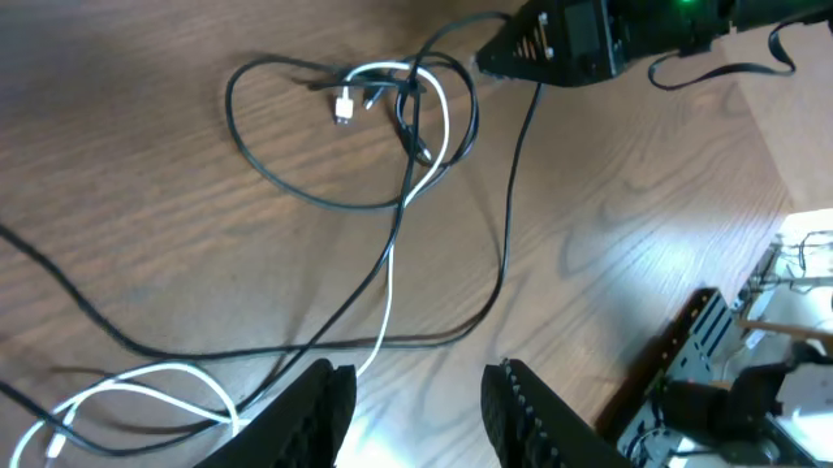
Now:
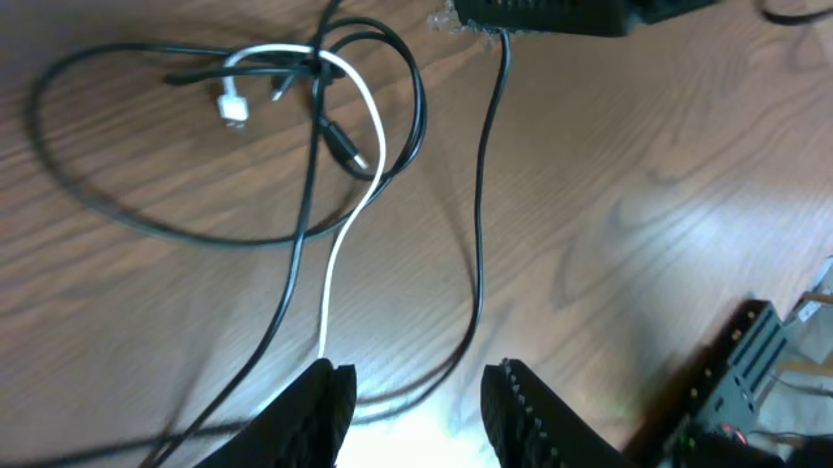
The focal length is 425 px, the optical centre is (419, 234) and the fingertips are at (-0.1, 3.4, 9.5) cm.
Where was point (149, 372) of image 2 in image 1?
[278, 296]
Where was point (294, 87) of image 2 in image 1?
[380, 99]
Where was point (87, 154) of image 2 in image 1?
[246, 133]
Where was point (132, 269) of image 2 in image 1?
[270, 218]
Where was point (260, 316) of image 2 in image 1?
[355, 263]
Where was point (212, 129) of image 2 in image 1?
[325, 123]
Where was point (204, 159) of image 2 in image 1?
[319, 144]
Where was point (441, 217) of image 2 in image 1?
[475, 205]
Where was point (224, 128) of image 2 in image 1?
[334, 123]
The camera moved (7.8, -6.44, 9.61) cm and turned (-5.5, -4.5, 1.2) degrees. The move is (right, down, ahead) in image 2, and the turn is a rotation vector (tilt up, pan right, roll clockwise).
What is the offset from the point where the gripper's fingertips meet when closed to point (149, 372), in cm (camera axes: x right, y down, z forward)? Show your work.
Match in image 1: (278, 296)
Lens distortion: small
Without the rotation = (278, 296) rotated by (5.5, 4.5, -1.2) degrees = (316, 256)
Disparity in x = 316 - 149 = 167 px
Pixels from centre = 316 - 419 = -103 px
Depth = (focal length * move right - pixels from centre * move ahead) / disparity = (425 * 7.8 - (-103) * 9.61) / 167 = (3315 - (-989.83)) / 167 = 4304.83 / 167 = 25.8 cm
Right of the camera: about -16.7 cm
Down from the camera: about 8.5 cm
From the fingertips = (right, down, depth) - fingertips = (-16.7, 8.5, 25.8) - (-0.1, 3.4, 9.5) = (-16.6, 5.1, 16.3) cm
If I closed now, would that point be between the fingertips? no
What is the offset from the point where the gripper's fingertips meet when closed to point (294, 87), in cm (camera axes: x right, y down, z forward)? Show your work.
Match in image 1: (380, 99)
Lens distortion: small
Without the rotation = (380, 99) rotated by (5.5, 4.5, -1.2) degrees = (409, 54)
Disparity in x = 409 - 294 = 115 px
Pixels from centre = 409 - 419 = -10 px
Depth = (focal length * move right - pixels from centre * move ahead) / disparity = (425 * 7.8 - (-10) * 9.61) / 115 = (3315 - (-96.1)) / 115 = 3411.1 / 115 = 29.7 cm
Right of the camera = (x - centre x) * depth / focal length = (294 - 419) * 29.7 / 425 = -8.7 cm
Down from the camera = (y - centre y) * depth / focal length = (87 - 234) * 29.7 / 425 = -10.3 cm
From the fingertips = (right, down, depth) - fingertips = (-8.7, -10.3, 29.7) - (-0.1, 3.4, 9.5) = (-8.6, -13.7, 20.2) cm
If I closed now, would that point be between the fingertips? no
